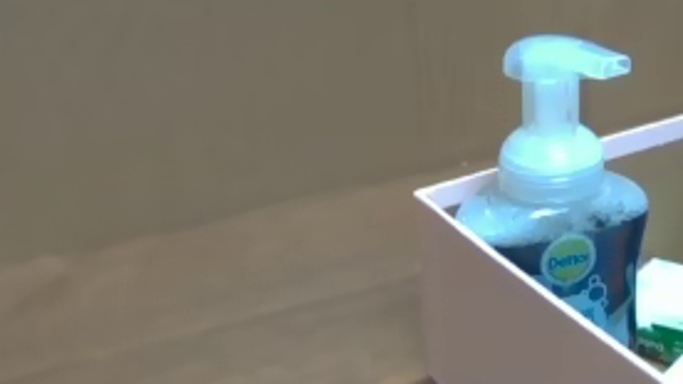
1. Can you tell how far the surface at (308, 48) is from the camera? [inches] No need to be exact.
Around 23 in.
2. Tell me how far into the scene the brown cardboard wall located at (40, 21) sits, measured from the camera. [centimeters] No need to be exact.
54 cm or so.
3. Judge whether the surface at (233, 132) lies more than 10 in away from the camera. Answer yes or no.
Yes
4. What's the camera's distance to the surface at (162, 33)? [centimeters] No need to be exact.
Looks like 57 cm.
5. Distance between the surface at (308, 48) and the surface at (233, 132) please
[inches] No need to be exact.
Just about 3 in.
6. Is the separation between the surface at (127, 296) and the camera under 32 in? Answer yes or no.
Yes
